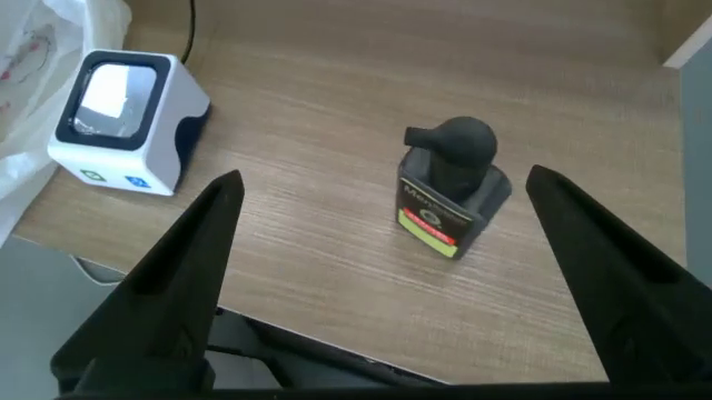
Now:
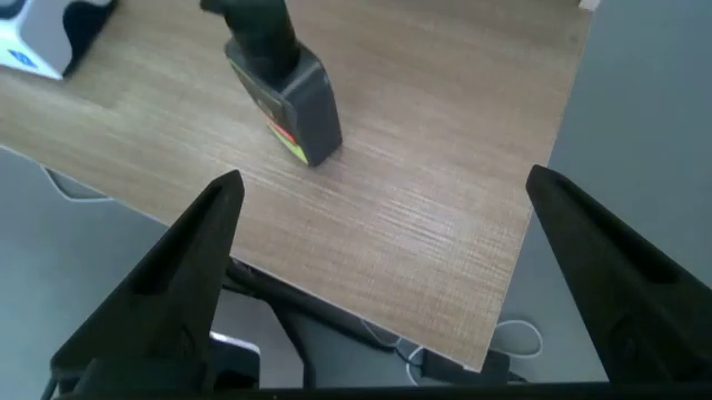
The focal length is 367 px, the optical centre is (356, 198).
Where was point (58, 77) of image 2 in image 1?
[169, 193]
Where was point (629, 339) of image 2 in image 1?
on the gripper
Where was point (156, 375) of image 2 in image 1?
on the gripper
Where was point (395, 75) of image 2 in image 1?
[506, 153]
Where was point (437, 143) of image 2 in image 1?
hidden
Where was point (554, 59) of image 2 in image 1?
[656, 119]
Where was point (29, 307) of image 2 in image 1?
out of view
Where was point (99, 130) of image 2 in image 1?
hidden
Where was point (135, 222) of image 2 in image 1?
hidden
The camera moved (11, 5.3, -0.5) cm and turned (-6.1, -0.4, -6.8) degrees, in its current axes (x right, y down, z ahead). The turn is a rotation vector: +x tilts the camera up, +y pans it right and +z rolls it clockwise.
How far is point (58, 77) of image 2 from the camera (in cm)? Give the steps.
Same point in image 1: (169, 193)
Lens distortion: small
Without the rotation = (169, 193) rotated by (6.1, 0.4, 6.8) degrees = (175, 132)
Shift in x = 175 - 58 = 117 px
Pixels from centre = 175 - 356 = -181 px
Depth = (focal length · move right - pixels from centre · move ahead) / shift = (367 · 11 - (-181) · (-0.5)) / 117 = (4037 - 90.5) / 117 = 3946.5 / 117 = 33.7 cm
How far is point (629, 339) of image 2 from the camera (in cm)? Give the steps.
Same point in image 1: it moves with the camera, so can't triangulate
Depth ≈ 7.5 cm
